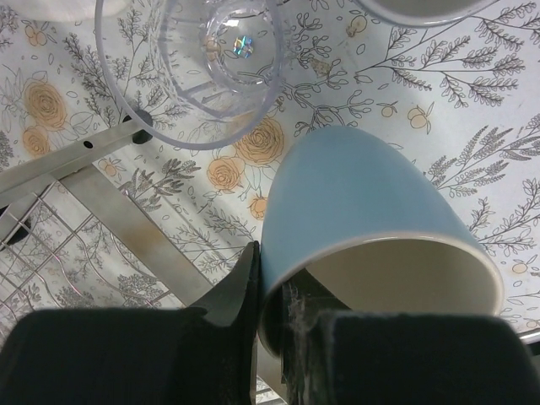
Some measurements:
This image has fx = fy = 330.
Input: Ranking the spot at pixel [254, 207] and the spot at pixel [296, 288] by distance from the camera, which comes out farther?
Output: The spot at pixel [254, 207]
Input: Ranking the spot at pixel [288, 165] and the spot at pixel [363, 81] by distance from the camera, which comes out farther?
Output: The spot at pixel [363, 81]
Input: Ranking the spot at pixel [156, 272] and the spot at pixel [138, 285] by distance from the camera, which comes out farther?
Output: The spot at pixel [138, 285]
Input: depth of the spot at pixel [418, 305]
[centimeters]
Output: About 13.6 centimeters
